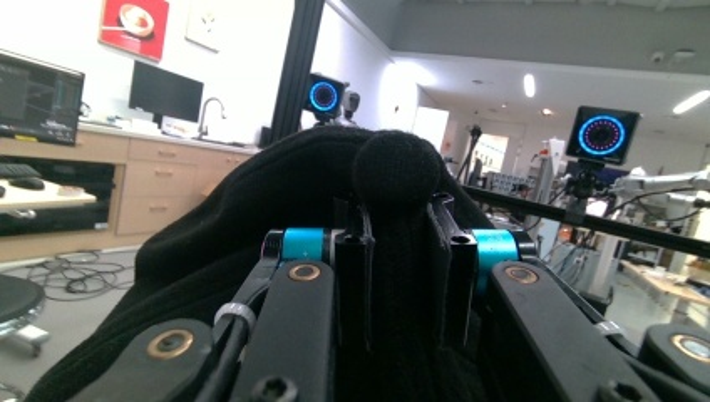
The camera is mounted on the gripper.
Is the surface at (181,46) farther from the camera than the surface at (590,32)? Yes or no? no
Does the camera see the black hat at pixel (293,191) from a shorter distance than the surface at (643,32)? Yes or no? yes
I want to know how far the surface at (663,84) is from the camera. I need it in m. No need to be exact. Number only. 4.4
farther from camera: the surface at (51,215) or the surface at (513,108)? surface at (513,108)
